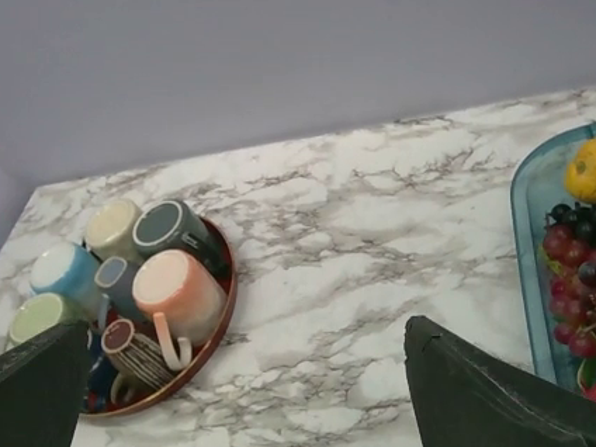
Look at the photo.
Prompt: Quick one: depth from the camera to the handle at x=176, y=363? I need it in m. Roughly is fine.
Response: Approximately 0.61 m.

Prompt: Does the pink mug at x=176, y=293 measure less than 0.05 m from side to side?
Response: No.

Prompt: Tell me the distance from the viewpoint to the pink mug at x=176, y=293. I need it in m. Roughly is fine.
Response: Somewhere near 0.59 m.

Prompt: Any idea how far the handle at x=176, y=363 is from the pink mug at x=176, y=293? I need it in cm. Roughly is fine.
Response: Around 8 cm.

